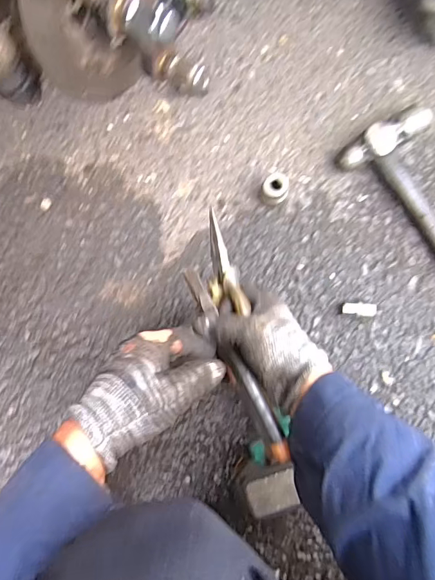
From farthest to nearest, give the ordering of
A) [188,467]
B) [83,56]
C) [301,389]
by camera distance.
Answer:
[188,467] > [301,389] > [83,56]

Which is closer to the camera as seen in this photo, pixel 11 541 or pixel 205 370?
pixel 11 541

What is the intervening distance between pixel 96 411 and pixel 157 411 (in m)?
0.043

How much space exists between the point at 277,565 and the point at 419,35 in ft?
2.407

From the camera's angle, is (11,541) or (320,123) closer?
(11,541)

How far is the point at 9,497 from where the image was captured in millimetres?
272

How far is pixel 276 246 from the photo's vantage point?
570 millimetres

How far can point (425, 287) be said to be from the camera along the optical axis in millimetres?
555

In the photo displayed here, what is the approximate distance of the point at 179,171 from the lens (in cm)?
59.1

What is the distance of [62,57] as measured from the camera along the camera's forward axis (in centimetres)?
27.4

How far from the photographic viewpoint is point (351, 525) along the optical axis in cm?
28.4

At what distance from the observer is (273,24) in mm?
611

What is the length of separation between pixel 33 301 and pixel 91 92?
1.100 feet

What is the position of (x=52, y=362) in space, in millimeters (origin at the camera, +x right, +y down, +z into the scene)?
(-221, 98, 565)

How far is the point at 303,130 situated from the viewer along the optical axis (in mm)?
587

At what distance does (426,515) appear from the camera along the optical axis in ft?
0.841

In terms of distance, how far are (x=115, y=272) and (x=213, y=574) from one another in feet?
1.432

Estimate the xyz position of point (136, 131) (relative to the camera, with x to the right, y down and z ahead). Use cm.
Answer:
(-11.5, -22.5, 59.9)

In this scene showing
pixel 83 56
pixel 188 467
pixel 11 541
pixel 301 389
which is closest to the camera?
pixel 11 541

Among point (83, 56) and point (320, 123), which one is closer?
point (83, 56)

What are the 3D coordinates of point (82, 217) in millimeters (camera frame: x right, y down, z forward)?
(-188, -102, 588)

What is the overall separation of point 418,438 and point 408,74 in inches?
20.40
